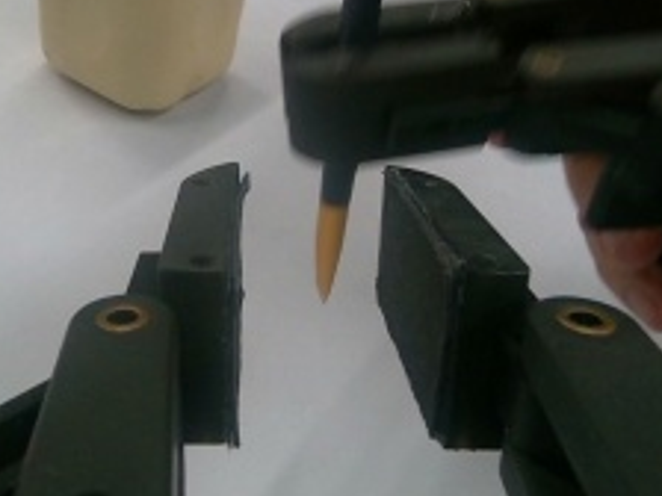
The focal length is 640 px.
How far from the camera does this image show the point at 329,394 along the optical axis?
233 millimetres

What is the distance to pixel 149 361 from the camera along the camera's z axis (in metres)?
0.07

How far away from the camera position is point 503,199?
13.34 inches

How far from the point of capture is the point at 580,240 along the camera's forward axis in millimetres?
329

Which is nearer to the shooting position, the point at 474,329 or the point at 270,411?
the point at 474,329

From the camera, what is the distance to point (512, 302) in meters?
0.08

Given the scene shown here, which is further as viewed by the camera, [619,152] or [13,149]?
[13,149]

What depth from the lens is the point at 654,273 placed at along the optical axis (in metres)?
0.19

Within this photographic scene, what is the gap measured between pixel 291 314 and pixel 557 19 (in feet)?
0.47

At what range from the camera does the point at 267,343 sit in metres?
0.24

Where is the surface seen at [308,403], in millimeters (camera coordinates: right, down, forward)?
(-8, 54, 228)

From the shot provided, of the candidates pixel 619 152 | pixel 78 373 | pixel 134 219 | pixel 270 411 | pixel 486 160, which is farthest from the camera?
pixel 486 160

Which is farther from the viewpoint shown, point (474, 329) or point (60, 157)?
point (60, 157)

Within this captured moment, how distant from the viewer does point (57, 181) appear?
0.880ft

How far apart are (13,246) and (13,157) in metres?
0.05

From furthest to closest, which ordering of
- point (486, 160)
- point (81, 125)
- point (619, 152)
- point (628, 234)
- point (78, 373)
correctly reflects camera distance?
point (486, 160) → point (81, 125) → point (628, 234) → point (619, 152) → point (78, 373)

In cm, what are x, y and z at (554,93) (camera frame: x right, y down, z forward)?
(4.6, -3.3, 14.0)

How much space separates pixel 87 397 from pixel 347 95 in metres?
0.10

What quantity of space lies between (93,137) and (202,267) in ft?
0.80

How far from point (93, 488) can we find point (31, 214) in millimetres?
230

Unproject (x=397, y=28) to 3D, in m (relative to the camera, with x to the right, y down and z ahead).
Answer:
(0.015, -0.050, 0.146)

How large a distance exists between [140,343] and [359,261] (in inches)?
8.55

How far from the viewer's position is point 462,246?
84 millimetres
